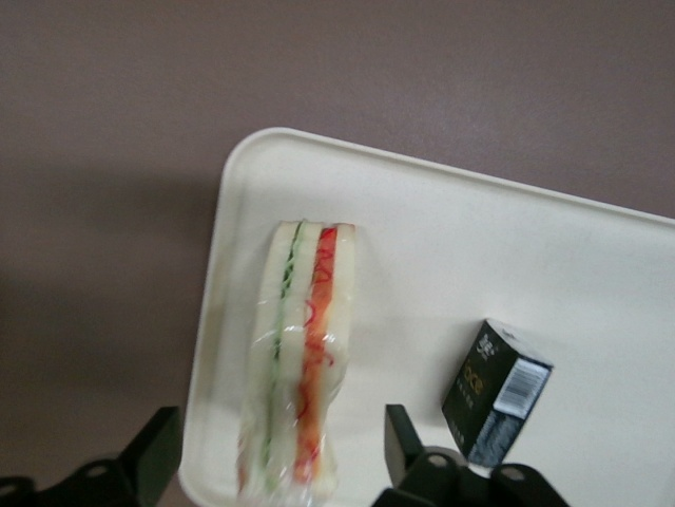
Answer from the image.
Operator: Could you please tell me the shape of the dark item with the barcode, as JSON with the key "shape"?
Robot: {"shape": "rectangular box"}
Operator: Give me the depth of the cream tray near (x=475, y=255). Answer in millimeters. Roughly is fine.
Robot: 267
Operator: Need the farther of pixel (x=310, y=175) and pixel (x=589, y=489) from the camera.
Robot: pixel (x=589, y=489)
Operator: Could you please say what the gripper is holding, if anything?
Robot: The gripper isn't holding anything.
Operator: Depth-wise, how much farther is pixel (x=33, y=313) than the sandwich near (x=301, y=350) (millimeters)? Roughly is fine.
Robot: 68
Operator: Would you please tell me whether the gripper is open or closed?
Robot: The gripper is open.
